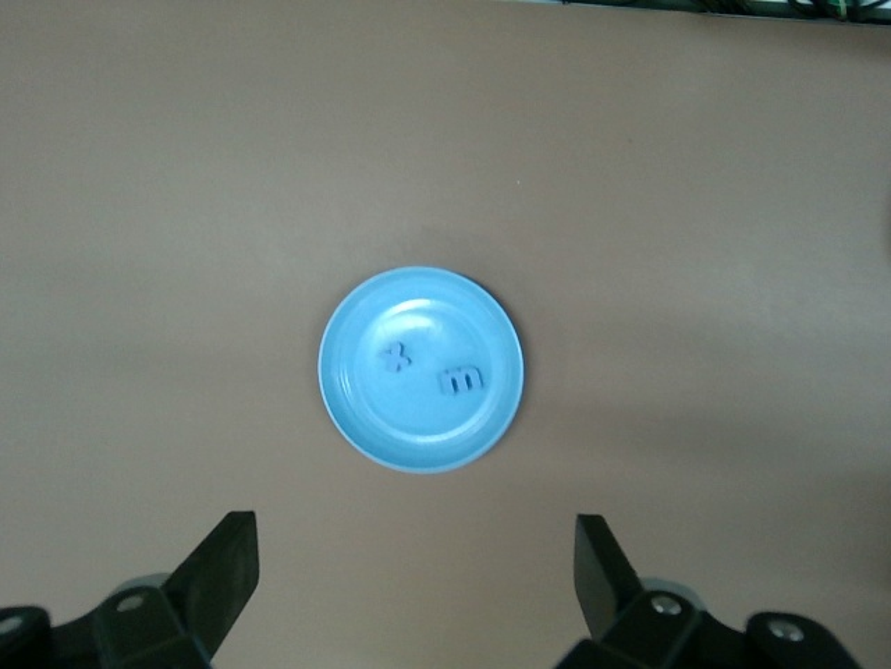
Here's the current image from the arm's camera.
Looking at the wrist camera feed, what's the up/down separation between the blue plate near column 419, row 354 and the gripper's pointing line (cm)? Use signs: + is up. 1.5
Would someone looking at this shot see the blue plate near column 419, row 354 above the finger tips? yes
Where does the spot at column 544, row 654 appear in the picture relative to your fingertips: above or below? below
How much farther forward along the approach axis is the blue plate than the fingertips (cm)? 37.7
